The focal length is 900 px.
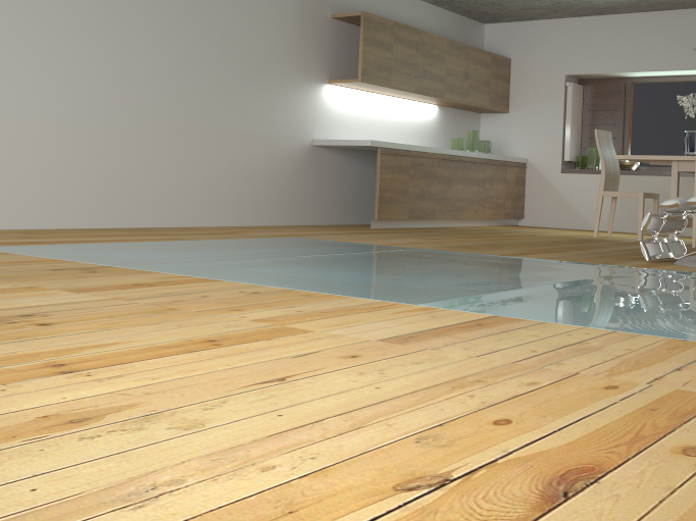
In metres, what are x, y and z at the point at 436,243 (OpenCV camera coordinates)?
(0.63, -0.12, 6.43)

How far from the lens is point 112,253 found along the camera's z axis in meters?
4.44

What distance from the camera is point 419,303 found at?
9.81ft

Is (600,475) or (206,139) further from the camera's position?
(206,139)

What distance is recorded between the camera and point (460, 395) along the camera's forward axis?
168 centimetres

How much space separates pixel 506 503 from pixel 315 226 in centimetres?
710

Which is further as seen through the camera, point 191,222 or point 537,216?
point 537,216

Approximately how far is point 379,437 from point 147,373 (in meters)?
0.58

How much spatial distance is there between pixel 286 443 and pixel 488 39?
10144 mm

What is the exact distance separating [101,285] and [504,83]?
27.1 ft

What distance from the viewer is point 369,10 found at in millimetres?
8924

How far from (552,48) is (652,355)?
8.79m

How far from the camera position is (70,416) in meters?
1.44

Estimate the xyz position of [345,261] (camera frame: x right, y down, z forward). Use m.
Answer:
(-0.01, 0.00, 4.53)

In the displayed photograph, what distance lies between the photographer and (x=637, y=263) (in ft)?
17.2

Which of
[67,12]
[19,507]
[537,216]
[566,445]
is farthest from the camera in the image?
[537,216]

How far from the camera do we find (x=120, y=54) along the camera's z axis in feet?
21.3

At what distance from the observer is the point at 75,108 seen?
6.24 metres

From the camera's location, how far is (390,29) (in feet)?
28.1

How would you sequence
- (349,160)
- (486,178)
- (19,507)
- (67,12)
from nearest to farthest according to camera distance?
1. (19,507)
2. (67,12)
3. (349,160)
4. (486,178)

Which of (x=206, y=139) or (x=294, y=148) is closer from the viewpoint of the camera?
(x=206, y=139)

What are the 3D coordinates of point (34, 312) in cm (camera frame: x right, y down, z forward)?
(-84, 14, 247)

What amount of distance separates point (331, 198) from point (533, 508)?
25.0 feet
